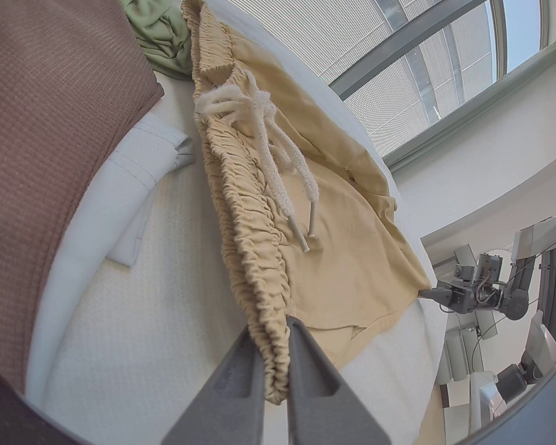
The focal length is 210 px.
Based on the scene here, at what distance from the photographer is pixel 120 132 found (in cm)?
7.8

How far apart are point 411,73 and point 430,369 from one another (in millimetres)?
1785

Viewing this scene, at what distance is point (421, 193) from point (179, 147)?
87.31 inches

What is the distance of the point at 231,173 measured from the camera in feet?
0.296

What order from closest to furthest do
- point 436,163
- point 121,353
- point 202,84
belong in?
point 121,353 → point 202,84 → point 436,163

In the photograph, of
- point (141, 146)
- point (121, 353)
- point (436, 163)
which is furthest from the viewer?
point (436, 163)

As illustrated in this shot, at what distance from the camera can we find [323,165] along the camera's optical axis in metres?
0.239

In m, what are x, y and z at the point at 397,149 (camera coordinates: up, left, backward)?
(0.701, -1.169, -1.767)

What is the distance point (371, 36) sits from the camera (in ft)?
3.176

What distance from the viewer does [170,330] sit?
77mm

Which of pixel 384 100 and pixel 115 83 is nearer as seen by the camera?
pixel 115 83

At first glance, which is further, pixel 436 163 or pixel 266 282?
pixel 436 163

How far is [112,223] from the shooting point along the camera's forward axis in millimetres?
70

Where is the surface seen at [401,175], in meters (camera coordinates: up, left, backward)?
(0.468, -1.273, -1.900)

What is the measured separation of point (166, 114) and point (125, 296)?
123mm

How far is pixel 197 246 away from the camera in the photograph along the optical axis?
0.107 metres

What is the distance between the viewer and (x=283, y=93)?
0.166 m

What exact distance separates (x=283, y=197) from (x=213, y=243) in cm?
4.8

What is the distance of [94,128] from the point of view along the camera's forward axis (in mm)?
63

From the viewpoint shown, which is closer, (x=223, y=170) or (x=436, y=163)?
(x=223, y=170)

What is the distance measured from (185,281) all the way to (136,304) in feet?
0.086

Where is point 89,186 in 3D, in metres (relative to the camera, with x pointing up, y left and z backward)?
(0.014, 0.075, -0.062)

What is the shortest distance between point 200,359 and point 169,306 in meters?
0.028
